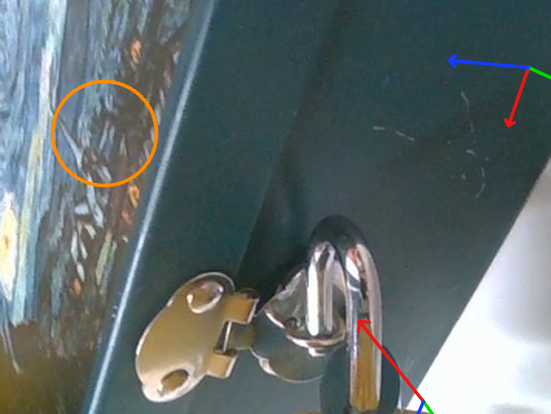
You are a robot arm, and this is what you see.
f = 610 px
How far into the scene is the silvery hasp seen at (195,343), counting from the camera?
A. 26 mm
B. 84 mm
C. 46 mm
B
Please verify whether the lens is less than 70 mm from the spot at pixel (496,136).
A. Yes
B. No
B
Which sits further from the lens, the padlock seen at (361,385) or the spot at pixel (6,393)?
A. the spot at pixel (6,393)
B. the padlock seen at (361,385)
A
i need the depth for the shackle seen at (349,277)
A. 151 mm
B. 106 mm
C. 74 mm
C
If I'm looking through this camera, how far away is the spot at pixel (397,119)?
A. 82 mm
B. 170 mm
A
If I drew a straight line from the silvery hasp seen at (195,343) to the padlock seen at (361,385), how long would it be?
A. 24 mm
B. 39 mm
A
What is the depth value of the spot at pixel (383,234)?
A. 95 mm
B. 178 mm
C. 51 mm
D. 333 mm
A
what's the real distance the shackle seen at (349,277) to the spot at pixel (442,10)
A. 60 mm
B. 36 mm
B
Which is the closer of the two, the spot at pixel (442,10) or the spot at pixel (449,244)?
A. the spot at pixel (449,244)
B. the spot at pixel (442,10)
B
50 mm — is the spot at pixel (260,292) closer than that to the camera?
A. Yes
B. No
B
